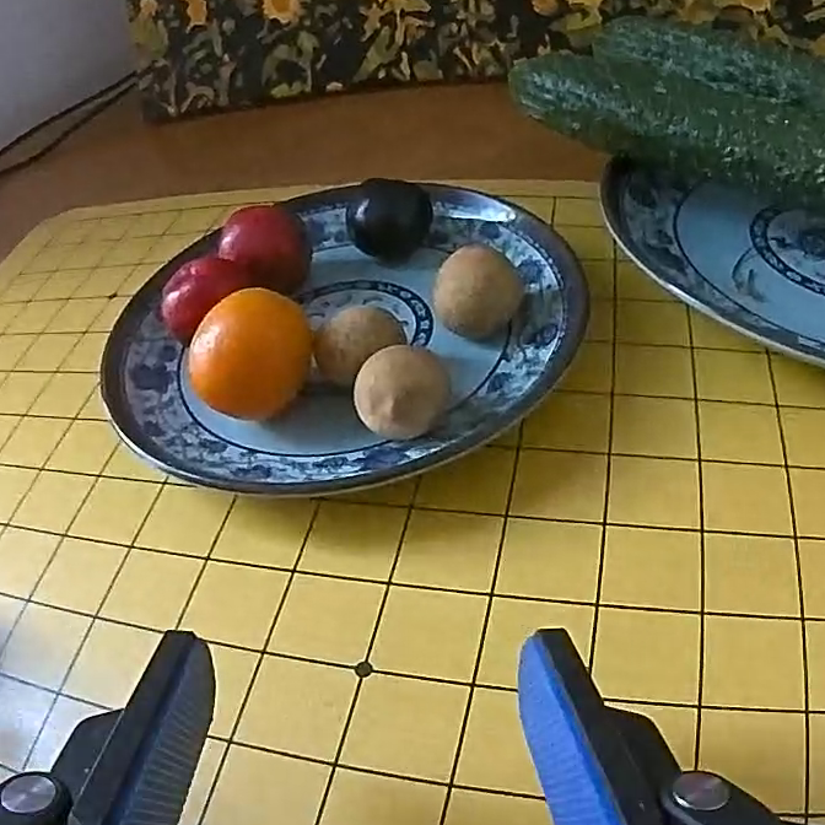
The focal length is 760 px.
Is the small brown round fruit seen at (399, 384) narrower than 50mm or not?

yes

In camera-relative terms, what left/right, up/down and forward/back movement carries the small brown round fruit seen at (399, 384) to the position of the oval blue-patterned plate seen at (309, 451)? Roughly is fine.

left by 23mm / down by 16mm / forward by 17mm

